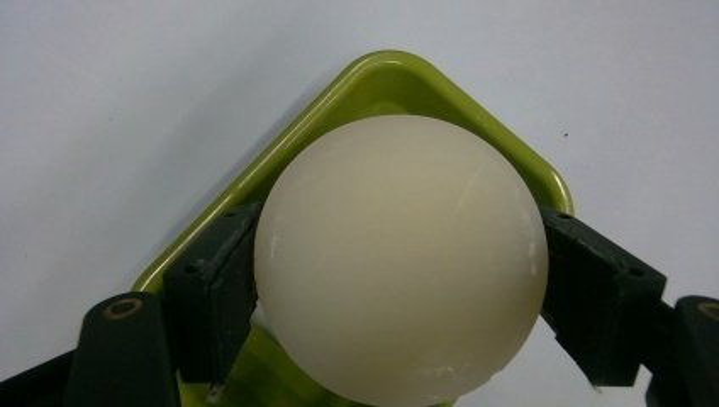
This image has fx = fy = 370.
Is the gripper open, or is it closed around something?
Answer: The gripper is closed around a pale object.
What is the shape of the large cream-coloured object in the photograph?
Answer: The cream-coloured object is spherical.
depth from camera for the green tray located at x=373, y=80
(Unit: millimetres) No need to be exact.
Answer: about 129 mm
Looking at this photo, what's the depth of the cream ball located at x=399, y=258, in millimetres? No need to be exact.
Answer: about 74 mm
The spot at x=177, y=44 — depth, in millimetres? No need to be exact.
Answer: about 154 mm
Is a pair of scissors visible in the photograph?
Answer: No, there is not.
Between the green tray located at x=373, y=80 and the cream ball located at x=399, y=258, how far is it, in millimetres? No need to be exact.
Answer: about 77 mm
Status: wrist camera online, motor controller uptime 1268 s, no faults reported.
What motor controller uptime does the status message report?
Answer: 1268 s
